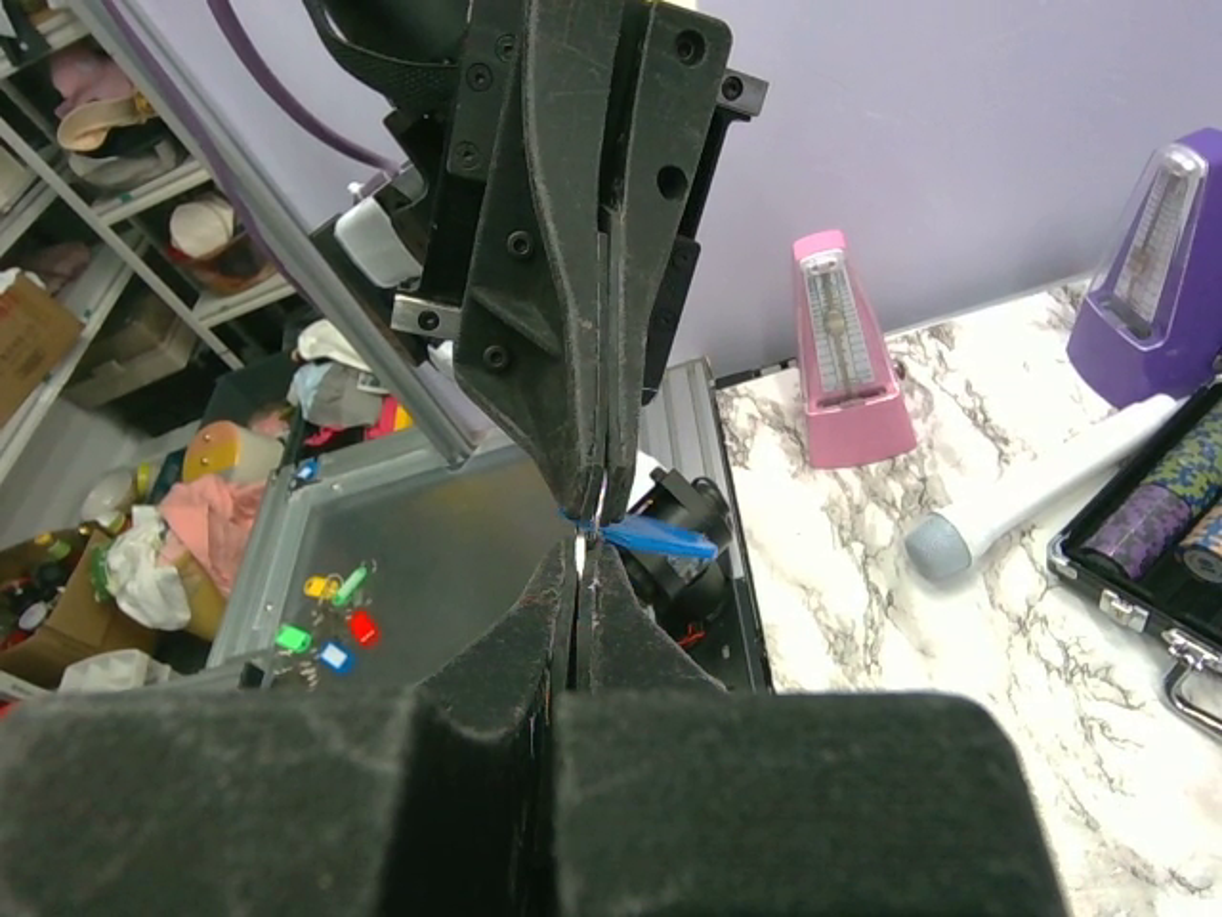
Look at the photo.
### how wide the pink metronome is? [cm] Leave out the unit.
6.9

### how far between the key at [577, 554] and the grey-tipped white stick at [1012, 518]
[cm] Leave out the unit.
51.4

### Which is the closer of the two, the grey-tipped white stick or the key?
key

